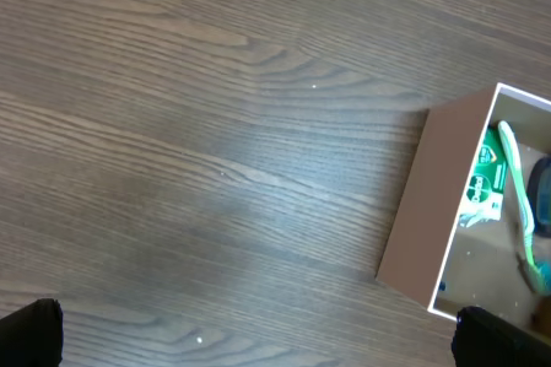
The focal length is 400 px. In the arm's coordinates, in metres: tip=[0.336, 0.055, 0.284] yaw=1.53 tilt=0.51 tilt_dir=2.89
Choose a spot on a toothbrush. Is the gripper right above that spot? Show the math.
Toothbrush: pixel (543, 275)
Where the gripper would land: (224, 226)
Offset right in the image: about 0.320 m
Offset up in the image: about -0.048 m
Image right, in the arm's axes = (cos(yaw), sin(yaw)) = (cos(1.53), sin(1.53)) = (0.041, 0.999)
Image up, in the arm's axes = (-sin(yaw), cos(yaw)) = (-0.999, 0.041)
Move = offset right * image right + offset up * image up = 0.320 * (0.041, 0.999) + (-0.048) * (-0.999, 0.041) = (0.061, 0.318) m
Target = tip + move = (0.336, 0.055) + (0.061, 0.318) = (0.397, 0.373) m
Length of the move = sqrt(0.061^2 + 0.318^2) = 0.324 m
Lined up (within 0.02 m)? 0.324 >= 0.02, so no
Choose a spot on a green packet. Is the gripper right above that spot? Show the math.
Green packet: pixel (482, 198)
Where the gripper would land: (224, 226)
Offset right in the image: about 0.246 m
Offset up in the image: about 0.030 m
Image right, in the arm's axes = (cos(yaw), sin(yaw)) = (cos(1.53), sin(1.53)) = (0.041, 0.999)
Image up, in the arm's axes = (-sin(yaw), cos(yaw)) = (-0.999, 0.041)
Move = offset right * image right + offset up * image up = 0.246 * (0.041, 0.999) + 0.030 * (-0.999, 0.041) = (-0.020, 0.247) m
Target = tip + move = (0.336, 0.055) + (-0.020, 0.247) = (0.316, 0.302) m
Length of the move = sqrt((-0.020)^2 + 0.247^2) = 0.248 m
Lined up (within 0.02 m)? 0.248 >= 0.02, so no
